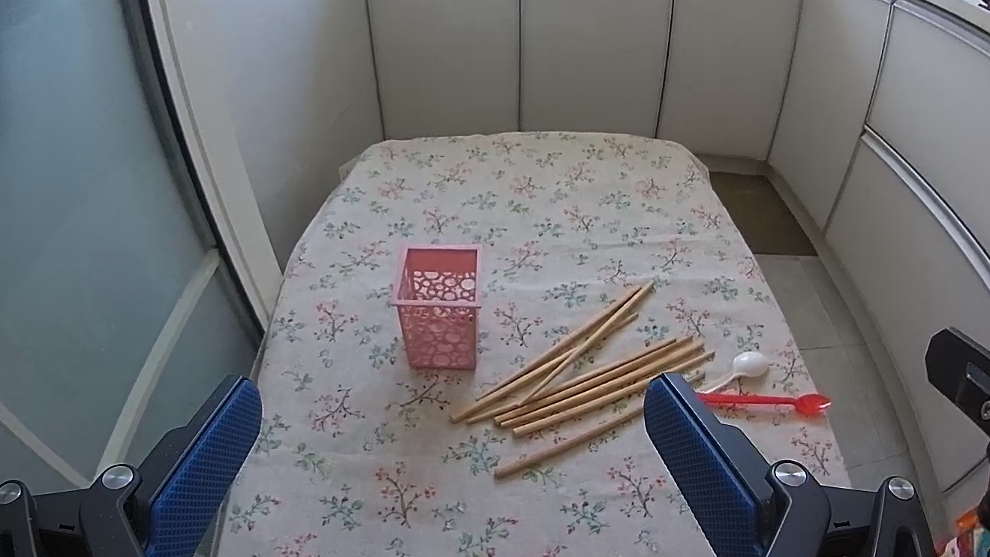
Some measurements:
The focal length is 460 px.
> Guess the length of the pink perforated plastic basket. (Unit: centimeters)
Approx. 12.0 cm
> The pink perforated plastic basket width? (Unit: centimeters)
Approx. 7.2 cm
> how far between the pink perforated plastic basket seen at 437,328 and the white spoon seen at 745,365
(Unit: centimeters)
Approx. 32.7 cm
